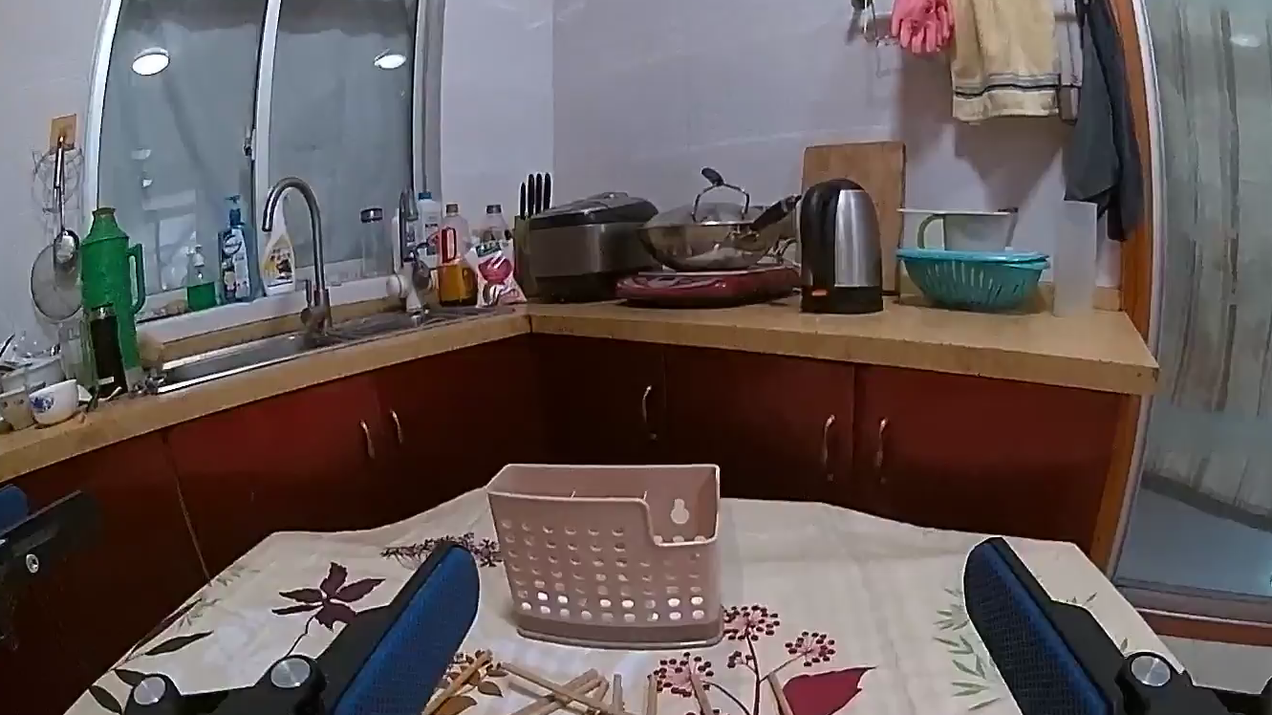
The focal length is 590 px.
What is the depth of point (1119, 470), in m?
0.65
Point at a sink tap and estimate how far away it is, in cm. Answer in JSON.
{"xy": [316, 314], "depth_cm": 113.4}
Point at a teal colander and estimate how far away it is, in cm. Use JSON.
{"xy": [959, 280], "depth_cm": 97.9}
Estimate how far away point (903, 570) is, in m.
0.56
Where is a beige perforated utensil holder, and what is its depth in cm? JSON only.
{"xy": [608, 552], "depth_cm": 43.9}
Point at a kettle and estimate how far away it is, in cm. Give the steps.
Pixel: (836, 232)
Opposite edges: (799, 248), (881, 244)
Size in pixels = sqrt((881 - 799)^2 + (248 - 244)^2) = 82 px
Actual size ≈ 14.3 cm
Distance = focal length * actual size / size in pixels = 590 * 14.3 / 82 = 102.9 cm
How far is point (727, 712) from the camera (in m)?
0.39
